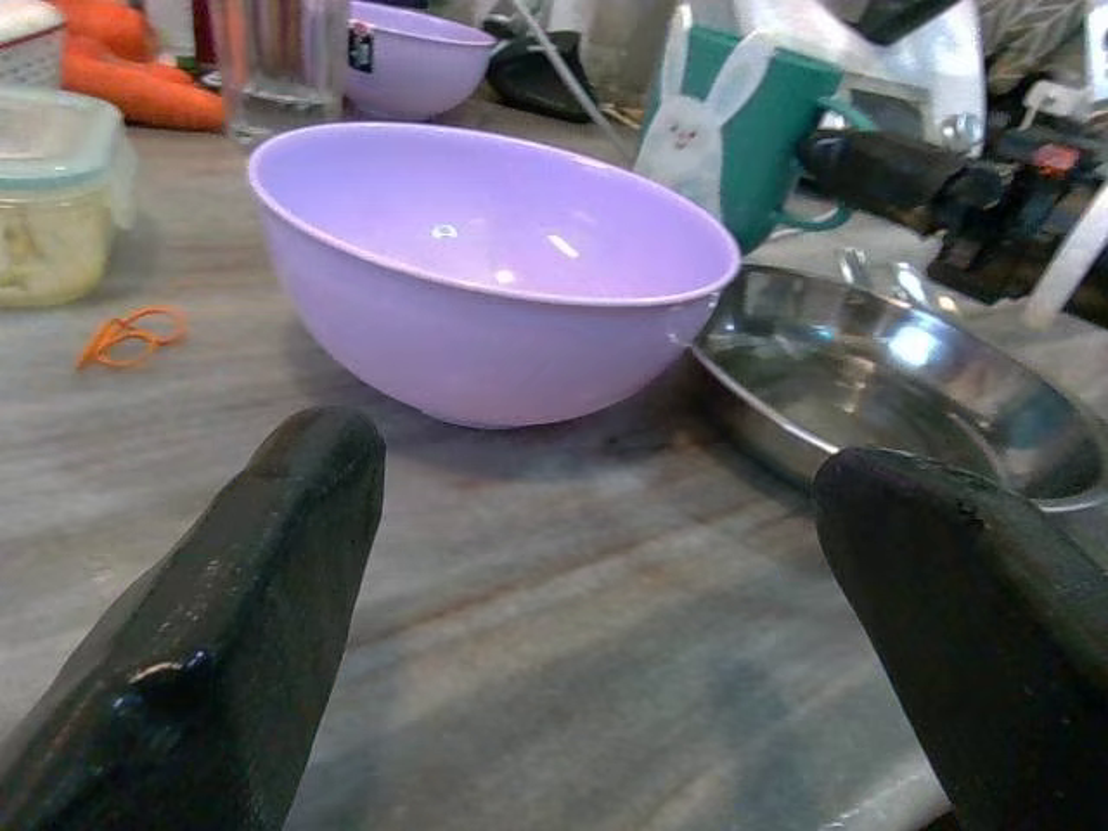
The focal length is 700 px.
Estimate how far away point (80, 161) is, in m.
0.21
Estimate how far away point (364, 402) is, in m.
0.21
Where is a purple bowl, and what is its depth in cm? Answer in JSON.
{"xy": [496, 262], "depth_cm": 26.2}
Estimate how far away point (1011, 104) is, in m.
0.85
